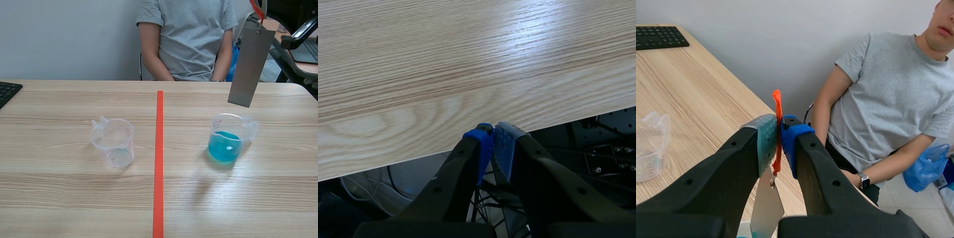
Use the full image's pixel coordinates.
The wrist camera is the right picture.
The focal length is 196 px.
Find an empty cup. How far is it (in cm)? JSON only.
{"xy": [650, 144], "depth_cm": 41.6}
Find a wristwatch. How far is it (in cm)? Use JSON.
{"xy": [864, 182], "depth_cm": 70.7}
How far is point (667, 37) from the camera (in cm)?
68.0
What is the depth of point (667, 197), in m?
0.06
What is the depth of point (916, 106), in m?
0.71
